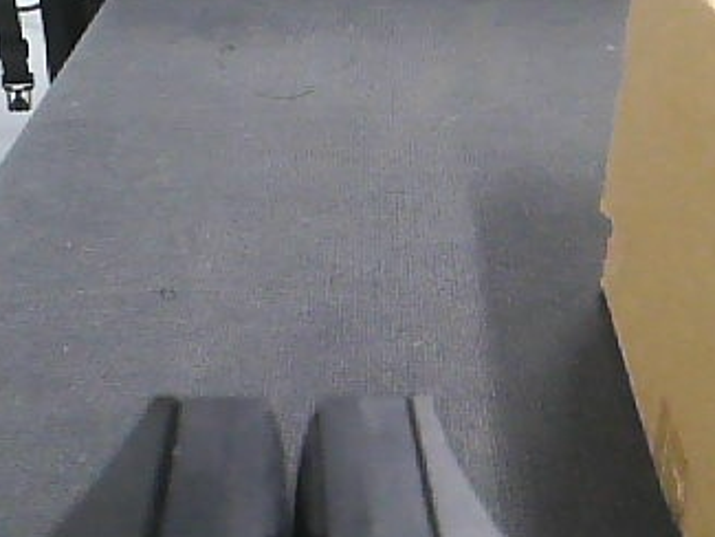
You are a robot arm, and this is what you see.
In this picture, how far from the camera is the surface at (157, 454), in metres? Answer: 0.09 metres
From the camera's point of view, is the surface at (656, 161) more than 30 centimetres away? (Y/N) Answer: Y
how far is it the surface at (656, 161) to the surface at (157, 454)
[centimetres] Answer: 38 centimetres
